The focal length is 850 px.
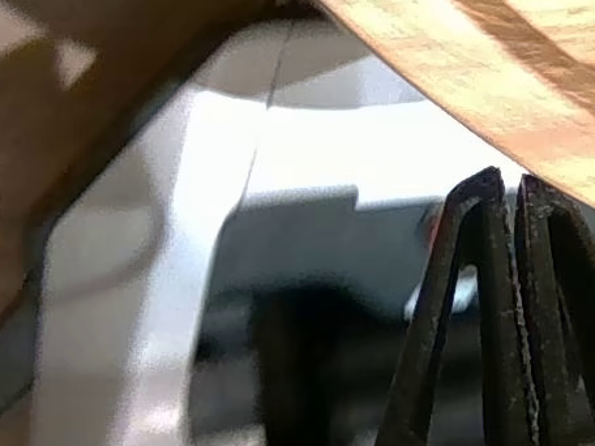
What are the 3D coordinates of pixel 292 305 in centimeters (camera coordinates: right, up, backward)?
(-0.1, -5.4, -56.2)

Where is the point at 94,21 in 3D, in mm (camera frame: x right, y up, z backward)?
(-150, 154, -682)

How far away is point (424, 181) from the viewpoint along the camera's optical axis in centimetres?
50.4

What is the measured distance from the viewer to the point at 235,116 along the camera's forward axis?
0.47 meters

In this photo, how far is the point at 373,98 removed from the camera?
0.48 metres

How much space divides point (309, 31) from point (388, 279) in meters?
0.15

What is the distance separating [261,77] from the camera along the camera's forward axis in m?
0.47

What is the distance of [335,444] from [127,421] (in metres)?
0.16

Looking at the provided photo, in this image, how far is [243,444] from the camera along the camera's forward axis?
1.890ft

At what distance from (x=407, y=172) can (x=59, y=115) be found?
1.057 feet

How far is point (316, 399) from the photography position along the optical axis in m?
0.59

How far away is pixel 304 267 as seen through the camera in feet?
1.66

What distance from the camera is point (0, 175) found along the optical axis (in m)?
0.71

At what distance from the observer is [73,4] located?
67.5cm

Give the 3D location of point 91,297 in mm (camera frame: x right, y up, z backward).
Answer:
(-110, -41, -492)
